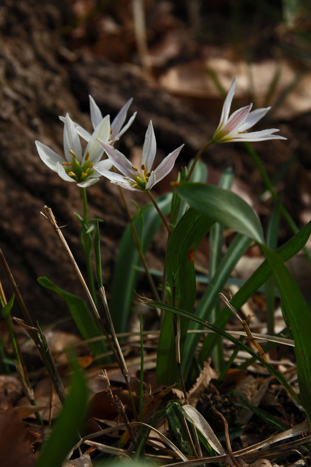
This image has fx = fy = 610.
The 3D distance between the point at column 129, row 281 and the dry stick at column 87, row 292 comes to 14 cm.
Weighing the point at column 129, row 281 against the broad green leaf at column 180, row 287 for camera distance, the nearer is the broad green leaf at column 180, row 287.
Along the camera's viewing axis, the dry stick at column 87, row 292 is 31 cm out.
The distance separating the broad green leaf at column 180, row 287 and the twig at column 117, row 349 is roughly 5 cm.
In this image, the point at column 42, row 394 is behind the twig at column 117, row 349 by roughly 8 cm.
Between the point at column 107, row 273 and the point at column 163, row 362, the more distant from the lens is the point at column 107, row 273.
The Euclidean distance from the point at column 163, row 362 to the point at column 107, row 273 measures 15 cm.
